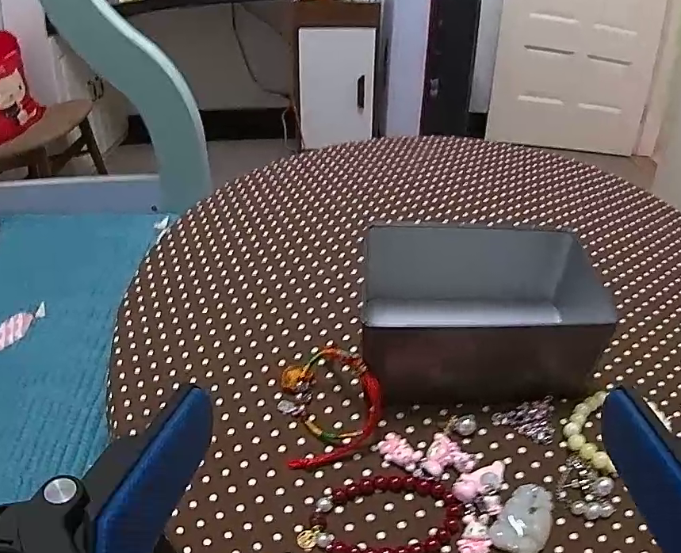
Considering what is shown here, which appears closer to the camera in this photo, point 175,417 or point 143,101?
point 175,417

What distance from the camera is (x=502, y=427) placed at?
26.4 centimetres

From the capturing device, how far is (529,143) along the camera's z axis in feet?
7.309

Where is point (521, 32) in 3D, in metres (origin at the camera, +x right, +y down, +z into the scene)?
(0.786, -1.098, 1.881)

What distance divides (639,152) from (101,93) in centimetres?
277.9

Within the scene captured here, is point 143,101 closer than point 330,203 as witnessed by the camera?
No

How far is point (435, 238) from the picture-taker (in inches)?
12.39

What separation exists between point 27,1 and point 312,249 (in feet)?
6.452

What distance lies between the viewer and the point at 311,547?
8.38 inches

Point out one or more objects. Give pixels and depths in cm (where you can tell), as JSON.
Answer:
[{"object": "grey metal box", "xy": [487, 353], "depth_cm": 25.1}, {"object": "round table", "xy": [265, 250], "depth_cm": 40.6}, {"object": "dark red bead bracelet", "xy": [388, 520]}, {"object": "red cord bracelet", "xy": [340, 413]}, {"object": "pale jade pendant", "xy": [522, 524], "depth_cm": 20.9}]

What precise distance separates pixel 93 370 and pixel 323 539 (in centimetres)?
55.9

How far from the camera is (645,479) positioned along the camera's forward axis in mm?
80

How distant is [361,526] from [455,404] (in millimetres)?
96

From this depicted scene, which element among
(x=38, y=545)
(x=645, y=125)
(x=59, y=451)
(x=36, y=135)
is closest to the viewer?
(x=38, y=545)

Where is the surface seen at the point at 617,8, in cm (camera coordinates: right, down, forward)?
(124.1, -124.2, 172.2)

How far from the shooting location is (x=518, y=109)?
6.975ft

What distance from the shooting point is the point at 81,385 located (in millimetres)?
624

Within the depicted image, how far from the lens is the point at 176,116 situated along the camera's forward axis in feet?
2.638
